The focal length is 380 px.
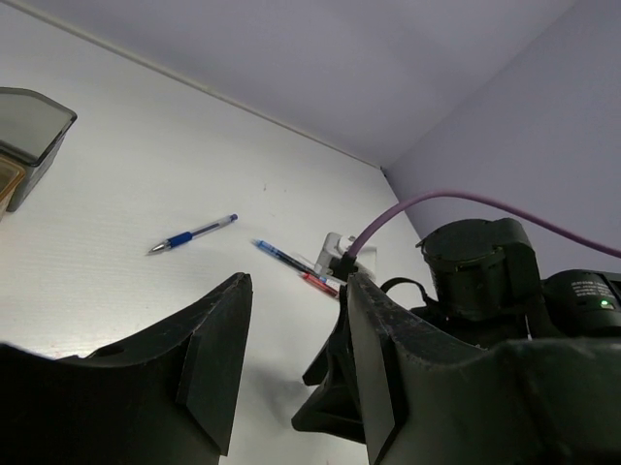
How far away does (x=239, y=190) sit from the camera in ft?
1.729

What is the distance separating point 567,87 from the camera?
76.2cm

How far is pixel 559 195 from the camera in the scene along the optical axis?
75.0 centimetres

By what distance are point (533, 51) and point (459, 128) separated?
21.1cm

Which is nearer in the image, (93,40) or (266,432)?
(266,432)

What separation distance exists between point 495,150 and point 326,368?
69.4 centimetres

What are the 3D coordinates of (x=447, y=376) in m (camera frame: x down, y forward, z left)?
(0.016, 0.045, -0.016)

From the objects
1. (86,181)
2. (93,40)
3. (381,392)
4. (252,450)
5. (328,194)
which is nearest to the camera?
(381,392)

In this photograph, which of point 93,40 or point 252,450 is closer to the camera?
point 252,450

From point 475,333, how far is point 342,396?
0.117 metres

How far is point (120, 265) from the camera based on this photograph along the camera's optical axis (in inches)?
13.49

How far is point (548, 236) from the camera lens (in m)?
0.754

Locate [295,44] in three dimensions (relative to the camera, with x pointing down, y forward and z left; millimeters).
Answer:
(-328, 638, 30)

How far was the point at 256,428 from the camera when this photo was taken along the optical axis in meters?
0.339

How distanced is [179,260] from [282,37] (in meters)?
0.430

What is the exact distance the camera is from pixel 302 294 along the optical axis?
48.9 centimetres

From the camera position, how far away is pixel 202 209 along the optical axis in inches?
17.94

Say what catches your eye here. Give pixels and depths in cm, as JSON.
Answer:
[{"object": "slim blue pen", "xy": [194, 233], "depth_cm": 41.8}]
